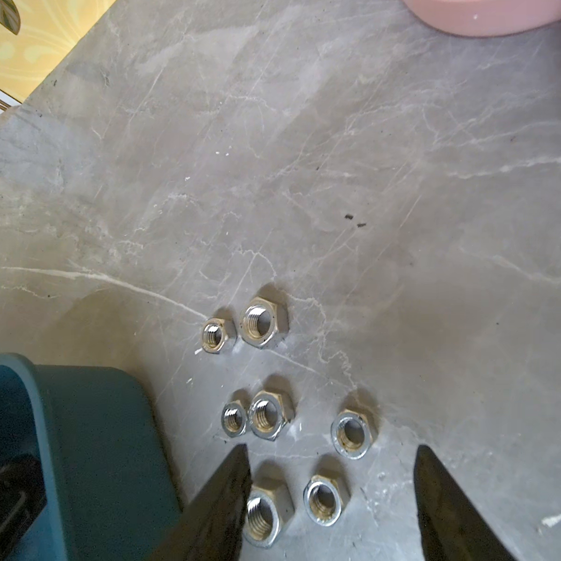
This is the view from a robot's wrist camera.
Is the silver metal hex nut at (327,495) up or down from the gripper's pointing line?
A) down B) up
A)

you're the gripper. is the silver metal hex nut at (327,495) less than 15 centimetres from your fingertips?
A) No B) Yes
B)

